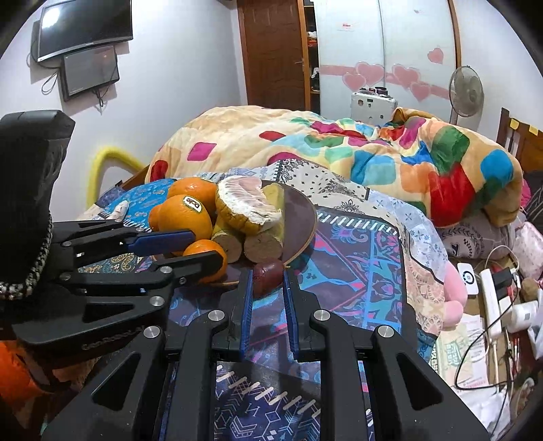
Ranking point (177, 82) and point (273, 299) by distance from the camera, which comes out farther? Point (177, 82)
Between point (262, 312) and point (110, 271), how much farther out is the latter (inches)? 1.7 inches
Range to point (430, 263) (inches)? 12.7 inches
